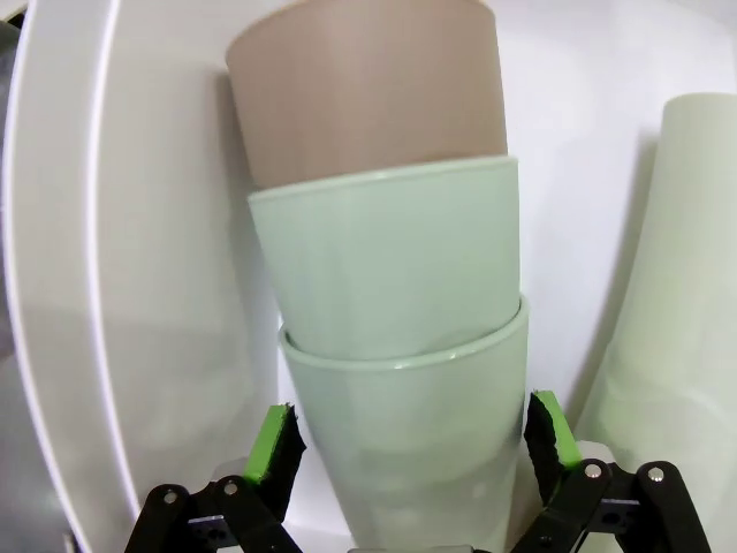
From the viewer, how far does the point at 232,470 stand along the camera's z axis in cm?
10.2

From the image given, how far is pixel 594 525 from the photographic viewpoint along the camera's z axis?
0.084 metres

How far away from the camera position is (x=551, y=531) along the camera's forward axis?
2.80 inches

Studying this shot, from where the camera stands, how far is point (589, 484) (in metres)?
0.082

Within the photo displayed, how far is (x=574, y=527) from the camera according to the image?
71 mm

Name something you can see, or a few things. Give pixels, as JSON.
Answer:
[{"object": "separate mint cup", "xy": [674, 312]}]

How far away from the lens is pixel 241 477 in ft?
0.316

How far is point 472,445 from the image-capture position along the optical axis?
115 mm

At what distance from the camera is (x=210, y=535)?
0.290 feet
